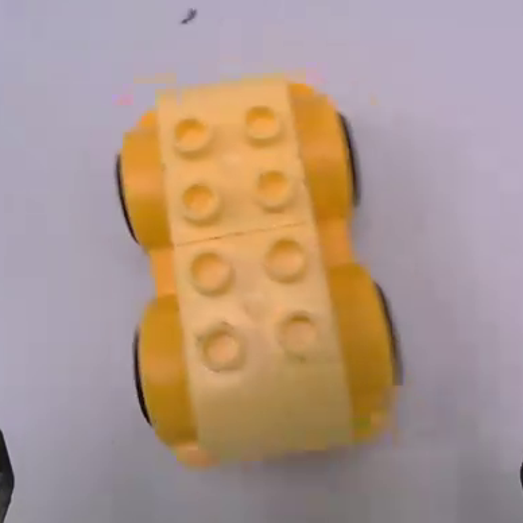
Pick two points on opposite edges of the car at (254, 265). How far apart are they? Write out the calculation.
Actual size: about 8.6 cm
Endpoints: (231, 82), (279, 454)
Size in pixels = sqrt((279 - 231)^2 + (454 - 82)^2) = 375 px
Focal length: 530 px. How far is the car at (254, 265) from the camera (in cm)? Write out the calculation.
Distance = focal length * actual size / size in pixels = 530 * 8.6 / 375 = 12.2 cm
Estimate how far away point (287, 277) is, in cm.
10.9
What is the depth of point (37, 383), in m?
0.148
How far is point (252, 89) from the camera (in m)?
0.123
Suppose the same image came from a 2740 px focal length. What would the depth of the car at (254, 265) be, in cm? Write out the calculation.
Distance = focal length * actual size / size in pixels = 2740 * 8.6 / 375 = 62.8 cm
